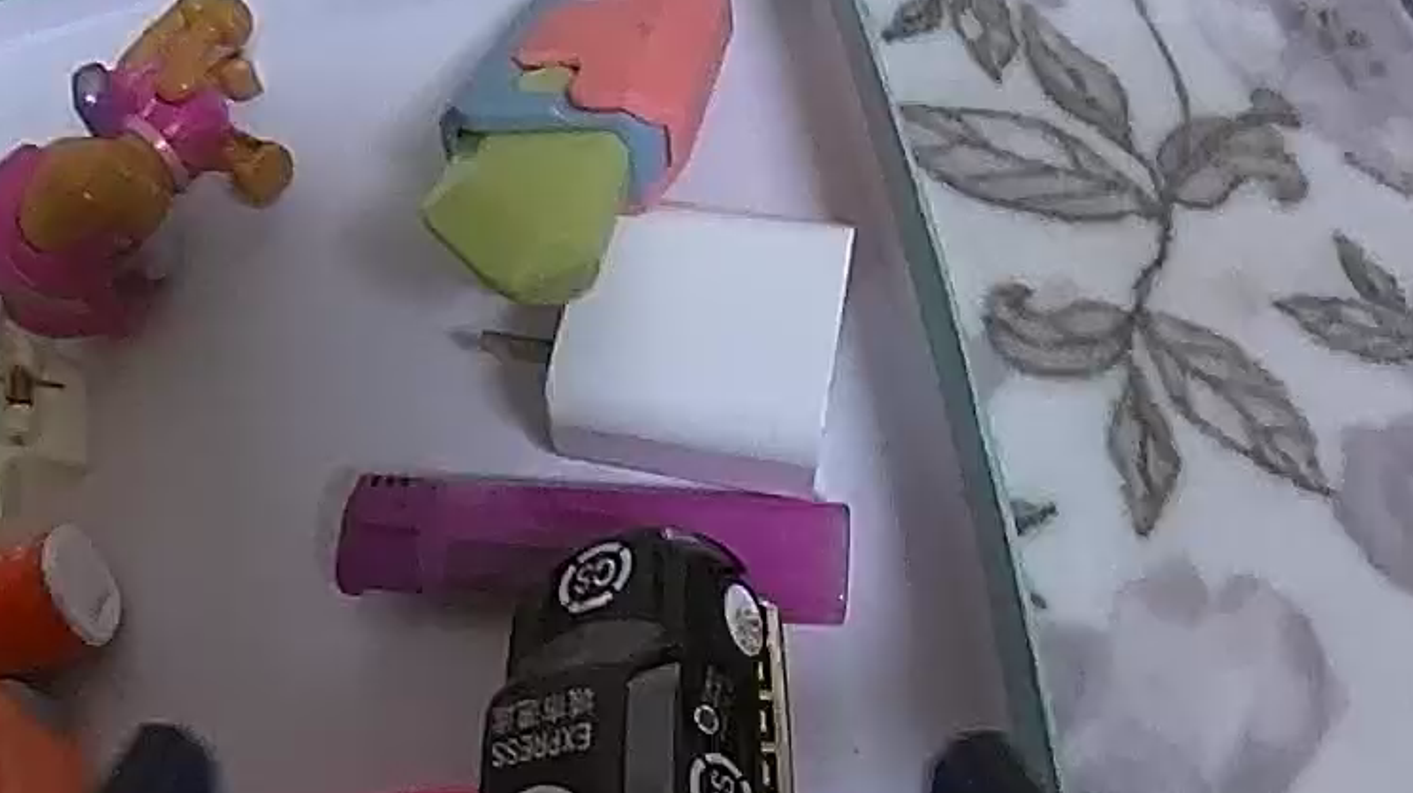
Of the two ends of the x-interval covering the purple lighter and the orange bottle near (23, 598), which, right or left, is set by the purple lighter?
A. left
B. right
B
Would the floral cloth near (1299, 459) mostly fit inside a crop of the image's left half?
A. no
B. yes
A
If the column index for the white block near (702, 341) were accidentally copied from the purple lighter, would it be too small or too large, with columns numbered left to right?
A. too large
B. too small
B
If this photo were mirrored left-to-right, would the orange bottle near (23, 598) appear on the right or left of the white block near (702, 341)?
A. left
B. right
B
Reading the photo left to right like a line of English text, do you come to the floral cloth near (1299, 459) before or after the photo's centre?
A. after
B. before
A
